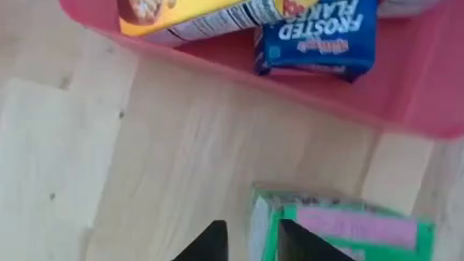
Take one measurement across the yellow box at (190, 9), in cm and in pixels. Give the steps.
Physical span ≈ 11.5 cm
Endpoints: (118, 9), (304, 9)
Span in the image = 304 - 118 = 186 px
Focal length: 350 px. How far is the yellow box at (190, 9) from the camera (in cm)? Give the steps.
Depth = focal length * physical span / span in the image = 350 * 11.5 / 186 = 21.6 cm
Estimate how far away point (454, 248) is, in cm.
26.6
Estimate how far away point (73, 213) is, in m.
0.271
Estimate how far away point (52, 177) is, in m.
0.270
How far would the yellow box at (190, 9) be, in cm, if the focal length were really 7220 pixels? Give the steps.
Depth = focal length * physical span / span in the image = 7220 * 11.5 / 186 = 446.4 cm
